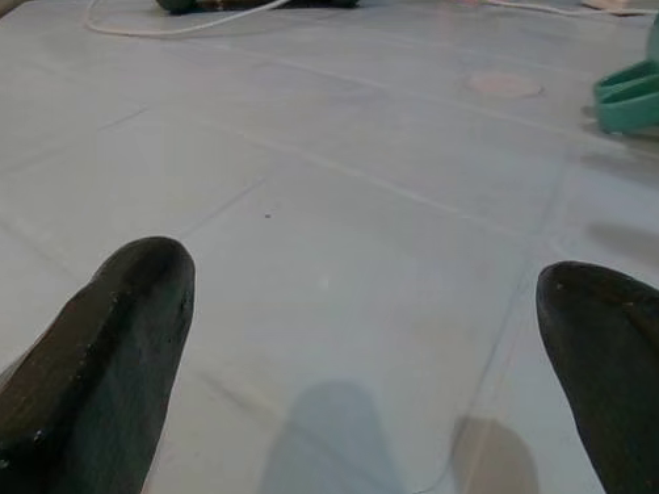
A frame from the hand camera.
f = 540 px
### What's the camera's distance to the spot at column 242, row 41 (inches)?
About 16.5 inches.

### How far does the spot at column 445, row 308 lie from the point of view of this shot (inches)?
About 6.6 inches.

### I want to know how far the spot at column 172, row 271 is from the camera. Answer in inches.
About 3.6 inches.

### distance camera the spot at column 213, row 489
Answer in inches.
About 4.7 inches.

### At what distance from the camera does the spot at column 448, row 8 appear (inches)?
About 20.8 inches.

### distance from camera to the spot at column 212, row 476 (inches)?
About 4.8 inches.

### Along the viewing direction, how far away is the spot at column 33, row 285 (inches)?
About 6.9 inches.

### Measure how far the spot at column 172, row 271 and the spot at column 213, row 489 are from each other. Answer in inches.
About 2.3 inches.

